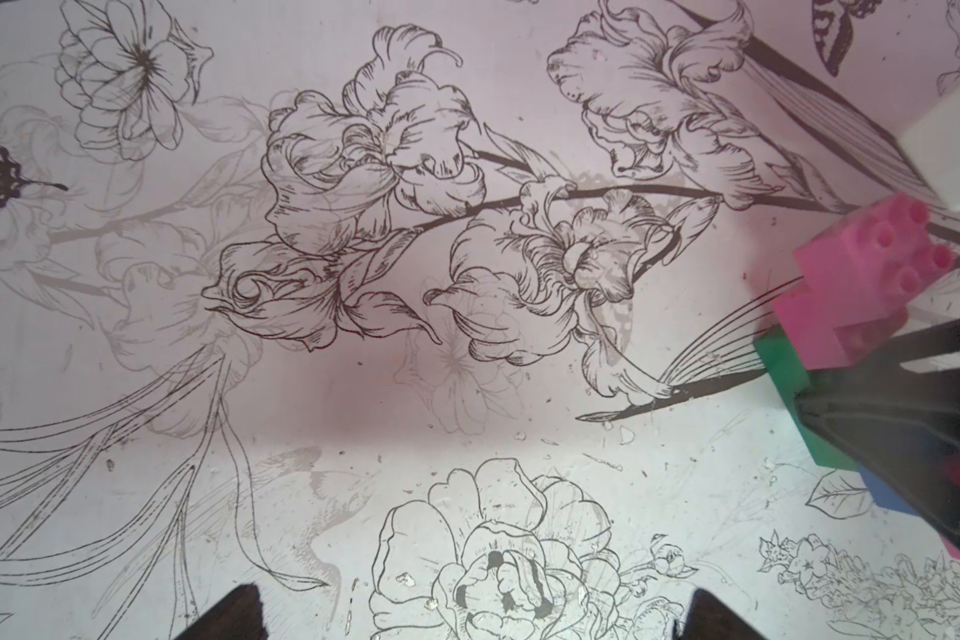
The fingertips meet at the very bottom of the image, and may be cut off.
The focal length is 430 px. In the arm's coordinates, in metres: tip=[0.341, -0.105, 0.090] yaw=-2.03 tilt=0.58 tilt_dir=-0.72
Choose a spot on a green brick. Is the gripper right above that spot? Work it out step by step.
Green brick: at (781, 369)
Going straight down, the gripper lands at: (442, 523)
Gap right in the picture ≈ 0.152 m
Gap up in the picture ≈ 0.060 m
Picture right, in the arm's axes = (cos(yaw), sin(yaw)) = (cos(-2.03), sin(-2.03)) = (-0.443, -0.896)
Picture up, in the arm's axes = (-sin(yaw), cos(yaw)) = (0.896, -0.443)
Move = gap right · picture right + gap up · picture up = 0.152 · (-0.443, -0.896) + 0.060 · (0.896, -0.443) = (-0.014, -0.163) m
New position = tip + move = (0.341, -0.105) + (-0.014, -0.163) = (0.327, -0.268) m
Distance to move = √((-0.014)² + (-0.163)²) = 0.164 m
Lined up (within 0.02 m)? 0.164 ≥ 0.02, so no
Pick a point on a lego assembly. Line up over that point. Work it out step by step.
Lego assembly: at (816, 315)
Going straight down, the gripper lands at: (442, 523)
Gap right in the picture ≈ 0.138 m
Gap up in the picture ≈ 0.075 m
Picture right, in the arm's axes = (cos(yaw), sin(yaw)) = (cos(-2.03), sin(-2.03)) = (-0.443, -0.896)
Picture up, in the arm's axes = (-sin(yaw), cos(yaw)) = (0.896, -0.443)
Move = gap right · picture right + gap up · picture up = 0.138 · (-0.443, -0.896) + 0.075 · (0.896, -0.443) = (0.006, -0.157) m
New position = tip + move = (0.341, -0.105) + (0.006, -0.157) = (0.347, -0.262) m
Distance to move = √(0.006² + (-0.157)²) = 0.157 m
Lined up already (within 0.02 m)? 0.157 ≥ 0.02, so no
